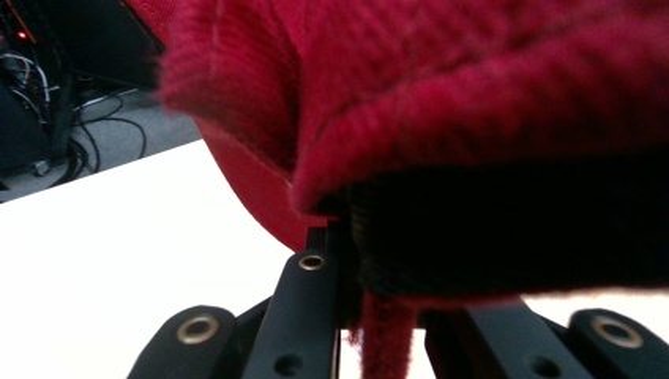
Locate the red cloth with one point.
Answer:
(411, 95)

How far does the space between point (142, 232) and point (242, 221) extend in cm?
11.7

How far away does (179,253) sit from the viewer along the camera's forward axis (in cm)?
34.8

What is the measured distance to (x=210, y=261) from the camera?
35.9cm

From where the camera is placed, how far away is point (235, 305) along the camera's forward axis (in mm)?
326

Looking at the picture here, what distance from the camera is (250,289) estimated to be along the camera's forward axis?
35.0cm

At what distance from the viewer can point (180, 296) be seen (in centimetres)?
30.9

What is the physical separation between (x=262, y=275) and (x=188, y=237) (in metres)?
0.091

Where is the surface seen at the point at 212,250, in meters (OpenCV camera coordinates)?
(-0.133, 0.066, 0.372)

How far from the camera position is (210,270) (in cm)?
34.8

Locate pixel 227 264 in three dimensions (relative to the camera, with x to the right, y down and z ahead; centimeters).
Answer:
(-11.4, 8.0, 36.5)

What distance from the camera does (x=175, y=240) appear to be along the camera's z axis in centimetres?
36.1

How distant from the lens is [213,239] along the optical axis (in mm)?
388

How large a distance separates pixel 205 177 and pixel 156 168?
63mm
